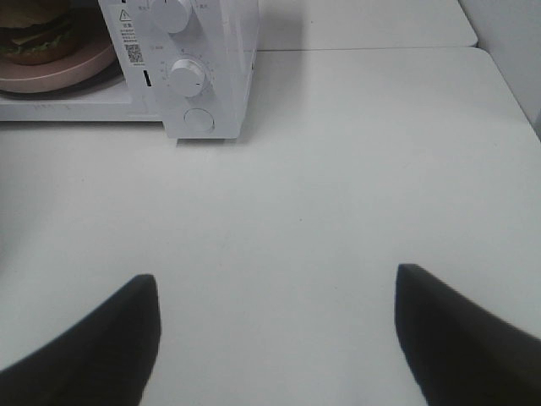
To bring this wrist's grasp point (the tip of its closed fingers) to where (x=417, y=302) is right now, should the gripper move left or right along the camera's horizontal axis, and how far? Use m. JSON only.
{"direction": "right", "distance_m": 0.036}

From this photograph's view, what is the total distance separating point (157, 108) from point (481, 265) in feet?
1.258

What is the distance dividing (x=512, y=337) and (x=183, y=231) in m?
0.391

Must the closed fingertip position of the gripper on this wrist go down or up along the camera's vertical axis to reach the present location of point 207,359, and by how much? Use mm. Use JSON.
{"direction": "down", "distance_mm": 113}

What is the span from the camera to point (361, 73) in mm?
633

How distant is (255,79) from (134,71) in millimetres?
219

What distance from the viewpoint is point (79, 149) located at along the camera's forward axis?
1.797ft

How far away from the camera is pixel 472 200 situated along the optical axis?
0.460m

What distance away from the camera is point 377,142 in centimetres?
52.9

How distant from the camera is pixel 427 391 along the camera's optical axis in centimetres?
10.0

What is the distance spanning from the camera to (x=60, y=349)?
0.078 metres

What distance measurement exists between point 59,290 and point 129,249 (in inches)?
2.87

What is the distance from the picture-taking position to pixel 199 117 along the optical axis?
0.496 m

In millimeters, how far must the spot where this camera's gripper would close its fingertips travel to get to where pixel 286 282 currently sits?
289

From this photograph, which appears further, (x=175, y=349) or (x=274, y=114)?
(x=274, y=114)

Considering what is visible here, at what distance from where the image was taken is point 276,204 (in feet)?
1.536

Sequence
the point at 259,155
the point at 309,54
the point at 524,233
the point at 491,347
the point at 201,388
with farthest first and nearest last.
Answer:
the point at 309,54
the point at 259,155
the point at 524,233
the point at 201,388
the point at 491,347

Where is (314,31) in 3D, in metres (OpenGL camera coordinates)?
(0.073, 0.265, -0.721)

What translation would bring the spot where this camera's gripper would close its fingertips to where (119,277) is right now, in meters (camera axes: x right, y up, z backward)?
(-0.038, 0.009, 0.014)

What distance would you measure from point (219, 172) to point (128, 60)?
0.514ft

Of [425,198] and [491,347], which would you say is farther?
[425,198]

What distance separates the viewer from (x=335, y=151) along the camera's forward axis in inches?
20.50

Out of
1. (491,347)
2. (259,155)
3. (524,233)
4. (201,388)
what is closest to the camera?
(491,347)

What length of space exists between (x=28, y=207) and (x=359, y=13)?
0.612 m

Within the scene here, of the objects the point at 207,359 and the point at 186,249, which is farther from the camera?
the point at 186,249

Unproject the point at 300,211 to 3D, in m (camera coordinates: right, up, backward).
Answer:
(0.032, -0.025, -0.460)

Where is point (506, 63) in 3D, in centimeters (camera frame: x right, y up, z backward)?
(32.3, 17.0, -58.5)
